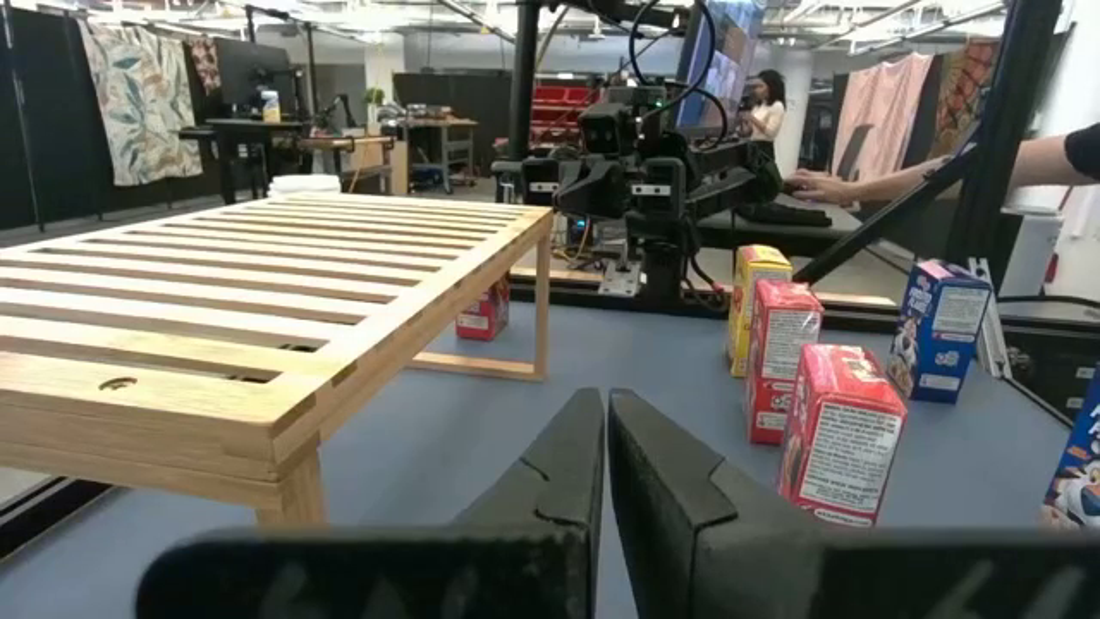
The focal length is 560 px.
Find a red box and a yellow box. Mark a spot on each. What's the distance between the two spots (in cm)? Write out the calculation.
Red box: pixel (483, 318), depth ≈ 63.3 cm
Yellow box: pixel (762, 263), depth ≈ 53.8 cm
Gap across the image ≈ 28.6 cm
Depth gap = 63.3 − 53.8 = 9.5 cm
Straight-line distance = √(gap across the image² + depth gap²) = √(28.6² + 9.5²) = 30.1 cm
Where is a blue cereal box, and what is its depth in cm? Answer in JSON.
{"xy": [946, 301], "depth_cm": 50.1}
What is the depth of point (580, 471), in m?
0.070
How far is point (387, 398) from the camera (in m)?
0.508
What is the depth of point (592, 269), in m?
0.884
